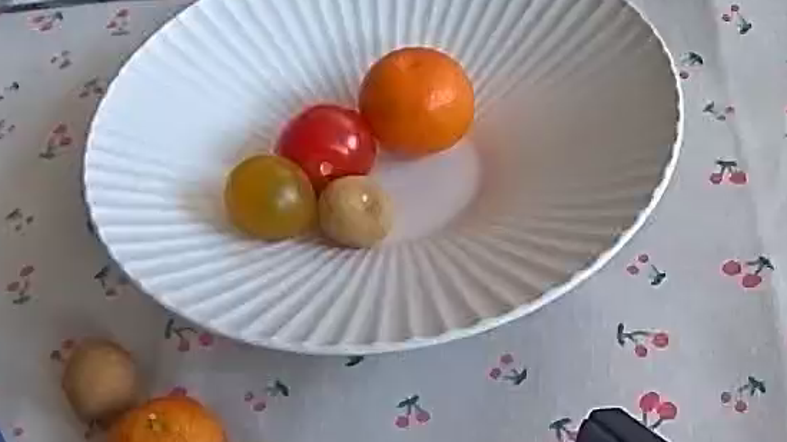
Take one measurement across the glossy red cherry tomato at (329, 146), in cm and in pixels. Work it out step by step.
Actual size ~ 3.1 cm
Edges: (298, 115), (359, 175)
Size in the image = sqrt((359 - 298)**2 + (175 - 115)**2) = 86 px
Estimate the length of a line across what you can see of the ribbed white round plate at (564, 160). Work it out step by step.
Actual size ~ 21.3 cm
Edges: (87, 202), (679, 88)
Size in the image = sqrt((679 - 87)**2 + (202 - 88)**2) = 603 px
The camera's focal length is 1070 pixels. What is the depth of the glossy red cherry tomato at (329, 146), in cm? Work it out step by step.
Depth = focal length * actual size / size in the image = 1070 * 3.1 / 86 = 38.6 cm
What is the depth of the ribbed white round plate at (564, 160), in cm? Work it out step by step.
Depth = focal length * actual size / size in the image = 1070 * 21.3 / 603 = 37.8 cm
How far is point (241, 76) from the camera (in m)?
0.436
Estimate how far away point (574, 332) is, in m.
0.345
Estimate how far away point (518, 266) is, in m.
0.330
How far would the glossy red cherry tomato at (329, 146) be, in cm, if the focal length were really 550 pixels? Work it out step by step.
Depth = focal length * actual size / size in the image = 550 * 3.1 / 86 = 19.8 cm
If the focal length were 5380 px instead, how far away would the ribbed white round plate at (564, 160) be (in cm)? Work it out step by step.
Depth = focal length * actual size / size in the image = 5380 * 21.3 / 603 = 190.0 cm
